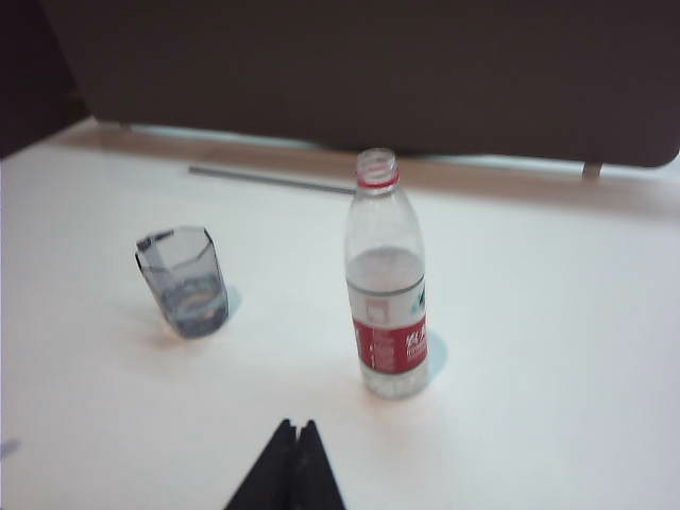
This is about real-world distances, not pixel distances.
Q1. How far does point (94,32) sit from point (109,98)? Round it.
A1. 15 cm

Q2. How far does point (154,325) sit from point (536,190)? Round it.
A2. 56 cm

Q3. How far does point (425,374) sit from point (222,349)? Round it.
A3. 23 cm

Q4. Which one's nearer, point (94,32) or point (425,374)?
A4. point (425,374)

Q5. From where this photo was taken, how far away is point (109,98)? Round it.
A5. 109 cm

